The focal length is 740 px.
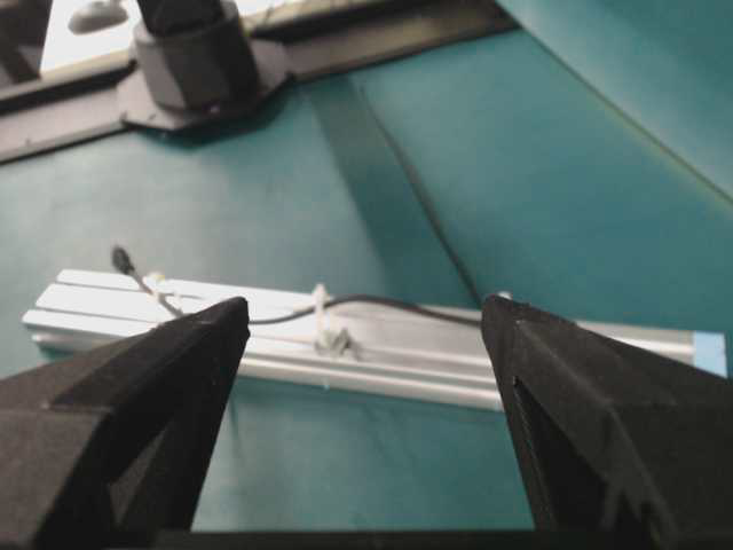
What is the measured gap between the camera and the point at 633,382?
3.89 inches

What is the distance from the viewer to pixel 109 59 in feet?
3.394

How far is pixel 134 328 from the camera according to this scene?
547 mm

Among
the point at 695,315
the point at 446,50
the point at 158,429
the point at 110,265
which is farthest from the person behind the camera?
the point at 446,50

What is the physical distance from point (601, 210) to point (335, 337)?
0.822 feet

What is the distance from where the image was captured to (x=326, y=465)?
0.459 m

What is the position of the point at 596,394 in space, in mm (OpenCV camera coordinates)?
(32, 15, 100)

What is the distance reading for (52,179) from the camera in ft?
2.497

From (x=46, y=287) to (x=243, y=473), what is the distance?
11.07 inches

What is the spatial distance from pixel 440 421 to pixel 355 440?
0.055 meters

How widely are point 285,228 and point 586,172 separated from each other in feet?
0.856

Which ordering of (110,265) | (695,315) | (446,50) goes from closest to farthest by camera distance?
(695,315), (110,265), (446,50)

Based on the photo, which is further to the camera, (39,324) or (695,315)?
(39,324)

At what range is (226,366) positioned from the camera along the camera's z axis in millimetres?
159

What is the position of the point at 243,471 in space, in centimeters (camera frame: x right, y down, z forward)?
(-7.4, 11.6, 46.5)

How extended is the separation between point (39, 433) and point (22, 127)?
0.858 m

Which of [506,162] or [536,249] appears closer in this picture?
[536,249]

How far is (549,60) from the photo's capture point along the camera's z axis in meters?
0.787

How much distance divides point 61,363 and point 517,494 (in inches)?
14.15

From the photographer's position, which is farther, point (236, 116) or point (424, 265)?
point (236, 116)

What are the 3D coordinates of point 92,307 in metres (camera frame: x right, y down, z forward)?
(-0.206, 0.016, 0.569)

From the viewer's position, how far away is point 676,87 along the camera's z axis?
64.1 centimetres

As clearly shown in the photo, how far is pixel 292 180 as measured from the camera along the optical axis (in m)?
0.692
